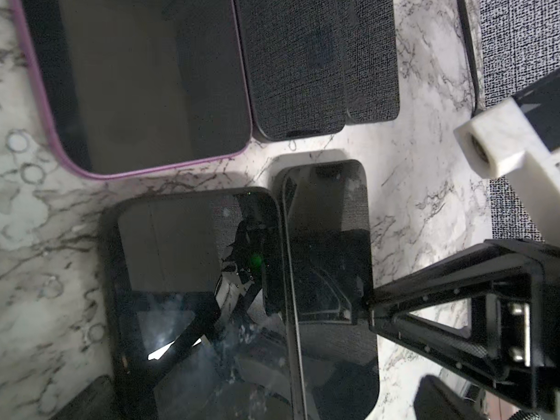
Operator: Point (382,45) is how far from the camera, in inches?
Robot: 8.2 in.
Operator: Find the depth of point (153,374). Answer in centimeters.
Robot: 9.5 cm.
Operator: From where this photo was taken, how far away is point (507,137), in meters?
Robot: 0.154 m.
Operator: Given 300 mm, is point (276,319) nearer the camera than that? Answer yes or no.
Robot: Yes.
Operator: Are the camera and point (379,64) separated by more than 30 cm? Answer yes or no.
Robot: No.
